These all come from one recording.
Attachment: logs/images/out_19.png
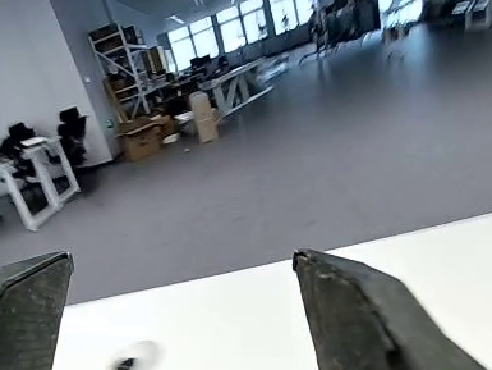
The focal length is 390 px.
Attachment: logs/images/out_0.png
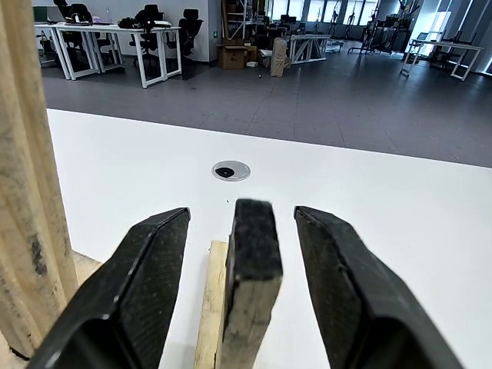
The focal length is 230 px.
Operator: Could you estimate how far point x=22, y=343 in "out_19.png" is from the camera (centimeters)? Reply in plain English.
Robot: 6.5cm or so.
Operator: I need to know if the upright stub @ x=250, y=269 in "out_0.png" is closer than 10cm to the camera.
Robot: yes
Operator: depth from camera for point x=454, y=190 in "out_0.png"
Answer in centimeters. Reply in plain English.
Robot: About 33.1cm.
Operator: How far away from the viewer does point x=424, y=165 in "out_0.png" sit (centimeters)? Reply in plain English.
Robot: Roughly 38.2cm.
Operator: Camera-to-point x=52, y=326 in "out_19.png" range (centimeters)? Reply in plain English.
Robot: I'd estimate 8.1cm.
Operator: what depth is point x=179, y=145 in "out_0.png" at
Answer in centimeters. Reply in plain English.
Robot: 40.2cm, roughly.
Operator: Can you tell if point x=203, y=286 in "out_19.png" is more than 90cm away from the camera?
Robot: no
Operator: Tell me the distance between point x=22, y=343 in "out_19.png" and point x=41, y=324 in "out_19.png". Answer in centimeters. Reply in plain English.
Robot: About 0.9cm, straight-line.
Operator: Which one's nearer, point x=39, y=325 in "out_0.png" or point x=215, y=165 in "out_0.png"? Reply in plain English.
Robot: That would be point x=39, y=325 in "out_0.png".
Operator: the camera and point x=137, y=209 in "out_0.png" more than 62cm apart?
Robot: no
